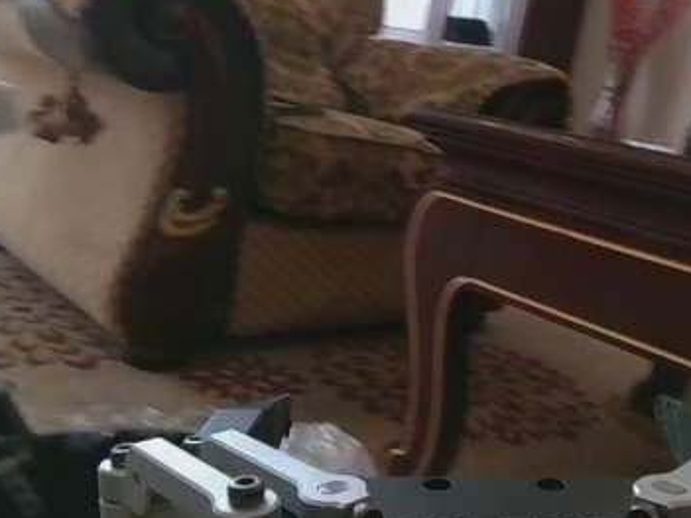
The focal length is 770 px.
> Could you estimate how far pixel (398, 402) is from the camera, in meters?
1.35
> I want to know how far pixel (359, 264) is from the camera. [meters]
1.55
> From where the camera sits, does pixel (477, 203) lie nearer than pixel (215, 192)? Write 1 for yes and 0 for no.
1
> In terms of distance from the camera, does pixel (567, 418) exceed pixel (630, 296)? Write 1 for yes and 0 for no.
1
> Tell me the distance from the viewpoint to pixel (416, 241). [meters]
1.01
